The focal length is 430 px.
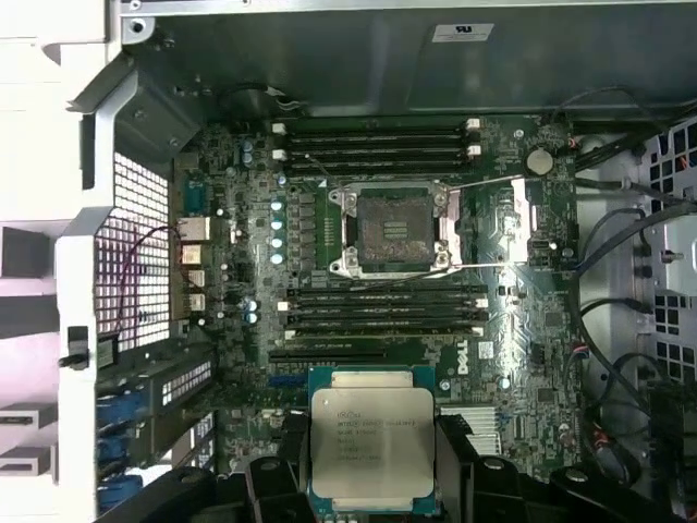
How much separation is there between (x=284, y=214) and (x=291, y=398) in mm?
141

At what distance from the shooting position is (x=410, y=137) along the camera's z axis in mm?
340

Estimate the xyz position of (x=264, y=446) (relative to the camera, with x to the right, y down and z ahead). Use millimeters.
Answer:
(-66, 140, 335)

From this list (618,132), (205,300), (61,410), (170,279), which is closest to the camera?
(61,410)

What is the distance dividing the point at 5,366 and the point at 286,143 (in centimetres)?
29.6

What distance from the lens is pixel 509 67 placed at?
0.268 meters

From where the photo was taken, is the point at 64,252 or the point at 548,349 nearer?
the point at 64,252

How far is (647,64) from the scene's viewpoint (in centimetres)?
26.7

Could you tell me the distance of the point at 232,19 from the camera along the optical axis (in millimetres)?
199

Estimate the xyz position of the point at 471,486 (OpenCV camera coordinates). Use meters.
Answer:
(0.030, 0.053, 0.103)

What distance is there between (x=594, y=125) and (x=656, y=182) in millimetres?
66

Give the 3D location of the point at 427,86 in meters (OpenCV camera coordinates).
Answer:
(0.055, -0.125, 0.297)

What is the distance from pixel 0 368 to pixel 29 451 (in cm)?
7.3

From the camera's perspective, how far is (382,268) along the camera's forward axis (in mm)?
337

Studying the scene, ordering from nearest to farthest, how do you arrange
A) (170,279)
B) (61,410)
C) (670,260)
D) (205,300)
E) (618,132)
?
(61,410)
(670,260)
(170,279)
(205,300)
(618,132)

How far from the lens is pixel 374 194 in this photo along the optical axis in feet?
1.112

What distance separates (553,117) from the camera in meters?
0.328

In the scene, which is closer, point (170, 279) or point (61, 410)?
point (61, 410)

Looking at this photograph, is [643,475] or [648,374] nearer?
[643,475]

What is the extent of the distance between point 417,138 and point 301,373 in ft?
0.673

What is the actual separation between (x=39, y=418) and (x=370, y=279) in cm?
27.7

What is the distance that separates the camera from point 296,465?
112 mm

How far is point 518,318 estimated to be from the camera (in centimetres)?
33.6
